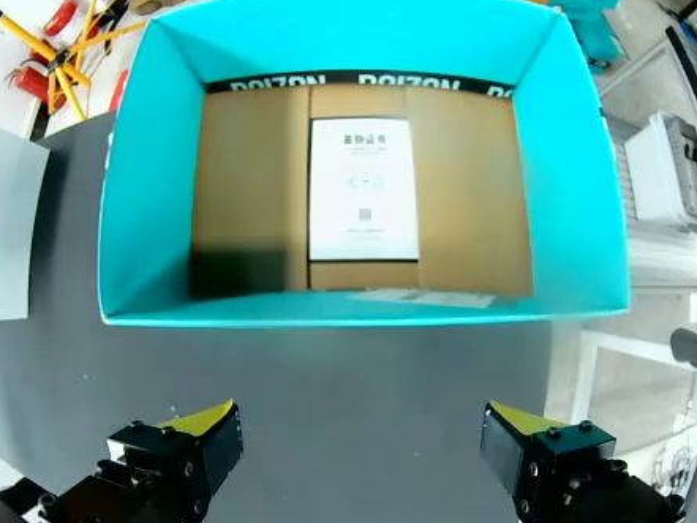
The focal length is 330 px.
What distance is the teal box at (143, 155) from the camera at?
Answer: roughly 0.255 m
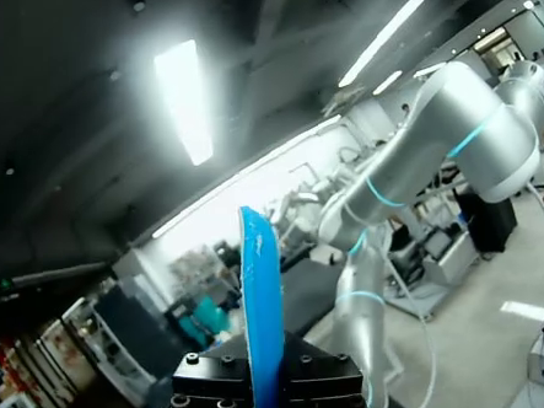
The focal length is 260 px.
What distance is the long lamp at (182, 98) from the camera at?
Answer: roughly 1.808 m
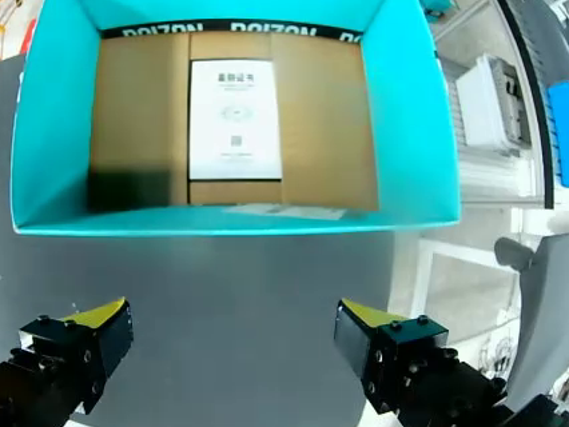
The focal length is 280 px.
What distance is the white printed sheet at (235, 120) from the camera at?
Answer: roughly 0.341 m
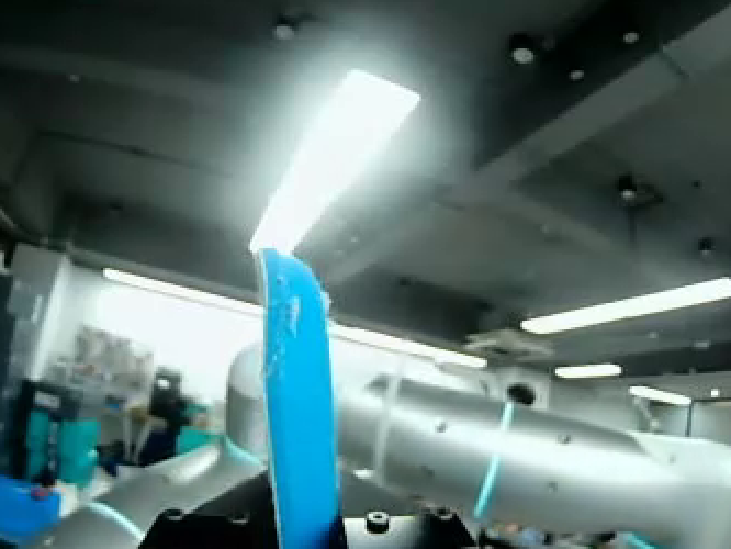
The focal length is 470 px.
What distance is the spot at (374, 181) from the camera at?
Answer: roughly 3.382 m
